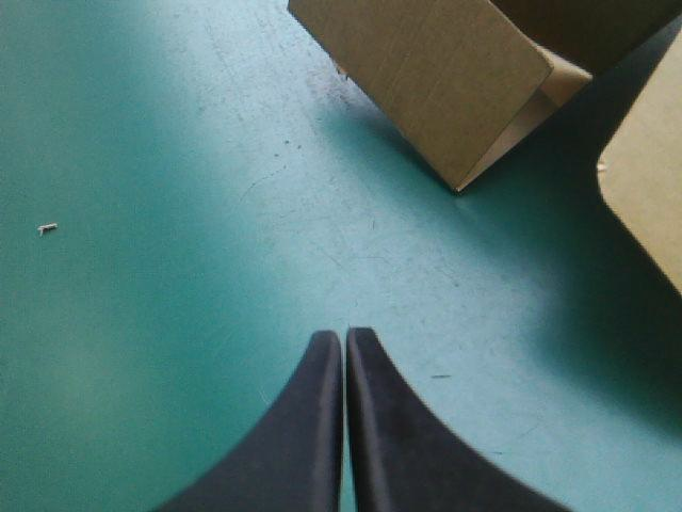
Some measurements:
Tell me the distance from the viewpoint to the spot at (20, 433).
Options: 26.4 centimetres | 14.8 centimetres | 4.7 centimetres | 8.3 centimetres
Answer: 26.4 centimetres
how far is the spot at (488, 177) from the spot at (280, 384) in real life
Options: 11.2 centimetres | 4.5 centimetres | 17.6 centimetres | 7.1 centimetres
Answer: 17.6 centimetres
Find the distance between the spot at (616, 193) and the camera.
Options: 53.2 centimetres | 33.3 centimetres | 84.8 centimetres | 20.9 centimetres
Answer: 20.9 centimetres
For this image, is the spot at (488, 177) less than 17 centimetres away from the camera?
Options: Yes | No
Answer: No
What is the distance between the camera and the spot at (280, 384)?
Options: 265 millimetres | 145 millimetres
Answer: 265 millimetres
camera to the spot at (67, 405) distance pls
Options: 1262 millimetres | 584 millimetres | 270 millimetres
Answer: 270 millimetres
